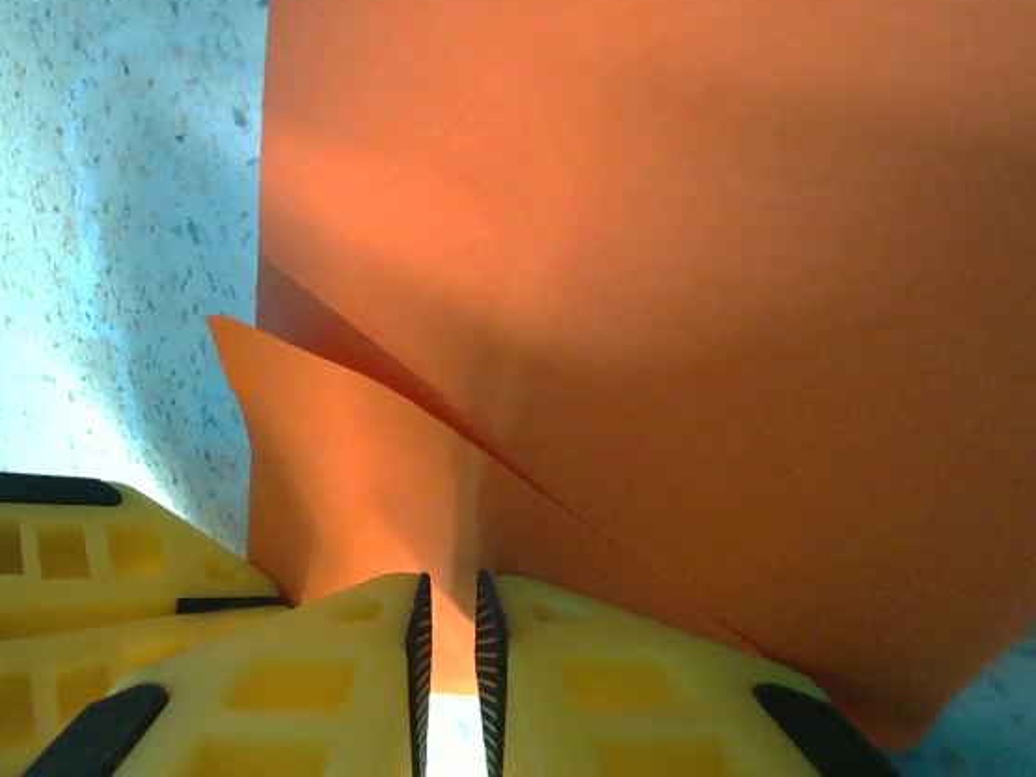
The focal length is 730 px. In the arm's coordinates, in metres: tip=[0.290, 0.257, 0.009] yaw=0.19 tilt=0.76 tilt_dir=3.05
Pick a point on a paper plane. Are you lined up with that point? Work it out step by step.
Paper plane: pixel (649, 218)
Going straight down, the gripper lands at: (473, 596)
Gap right in the picture ≈ 0.022 m
Gap up in the picture ≈ 0.050 m
Picture right, in the arm's axes = (cos(yaw), sin(yaw)) = (cos(0.19), sin(0.19)) = (0.982, 0.189)
Picture up, in the arm's axes = (-sin(yaw), cos(yaw)) = (-0.189, 0.982)
Move = gap right · picture right + gap up · picture up = 0.022 · (0.982, 0.189) + 0.050 · (-0.189, 0.982) = (0.012, 0.053) m
New position = tip + move = (0.290, 0.257) + (0.012, 0.053) = (0.302, 0.310) m
Distance to move = √(0.012² + 0.053²) = 0.054 m
Lined up (within 0.02 m)? 0.054 ≥ 0.02, so no
